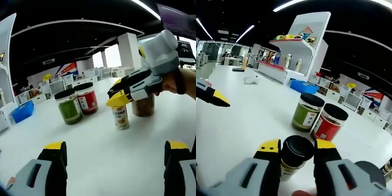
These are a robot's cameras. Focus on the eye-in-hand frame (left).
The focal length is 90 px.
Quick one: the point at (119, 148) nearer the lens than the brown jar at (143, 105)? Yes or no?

yes

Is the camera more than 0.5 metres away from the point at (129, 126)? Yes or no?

no

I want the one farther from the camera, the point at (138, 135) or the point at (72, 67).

It's the point at (72, 67).

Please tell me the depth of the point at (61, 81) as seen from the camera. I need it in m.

Roughly 2.248 metres from the viewpoint.

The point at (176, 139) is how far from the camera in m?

0.138 metres or so.

